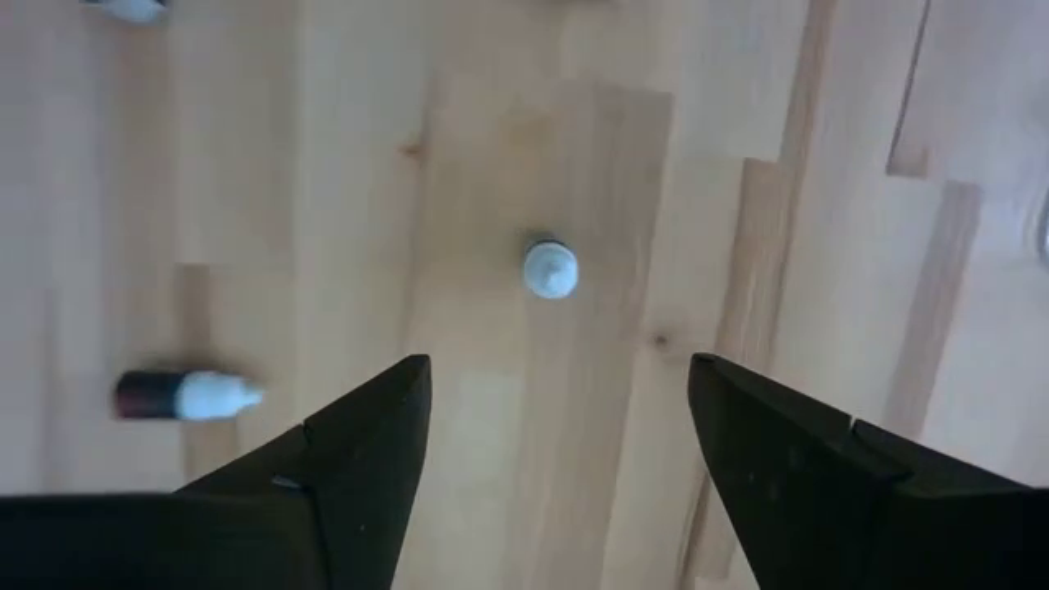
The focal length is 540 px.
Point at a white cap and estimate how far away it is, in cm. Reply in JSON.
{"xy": [551, 264], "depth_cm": 16.4}
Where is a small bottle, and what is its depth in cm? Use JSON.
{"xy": [199, 395], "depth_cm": 19.2}
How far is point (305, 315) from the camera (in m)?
0.204
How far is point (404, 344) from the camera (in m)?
0.209
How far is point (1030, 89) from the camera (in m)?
0.202
